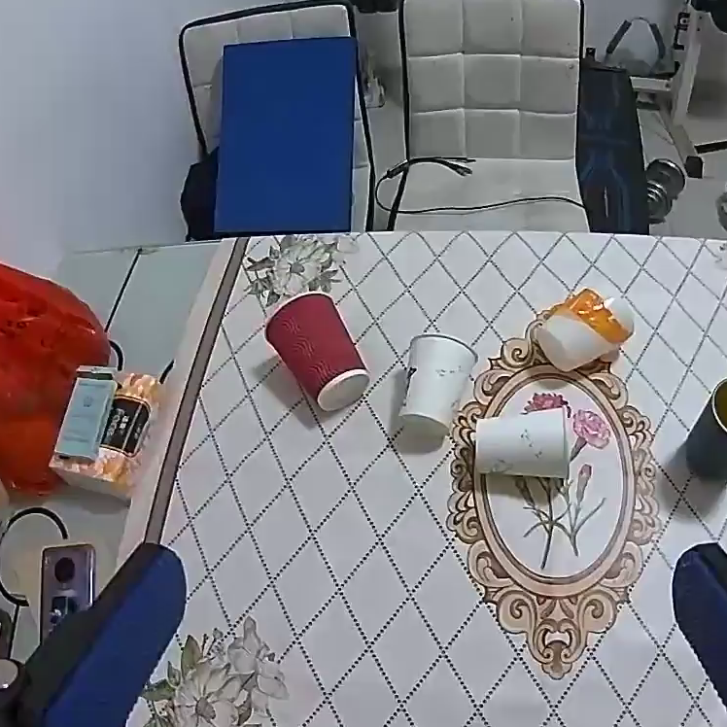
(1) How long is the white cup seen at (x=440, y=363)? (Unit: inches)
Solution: 3.8 in
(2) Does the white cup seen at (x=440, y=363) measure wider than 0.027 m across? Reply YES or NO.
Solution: YES
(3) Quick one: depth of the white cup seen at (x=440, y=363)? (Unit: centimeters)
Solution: 60.0 cm
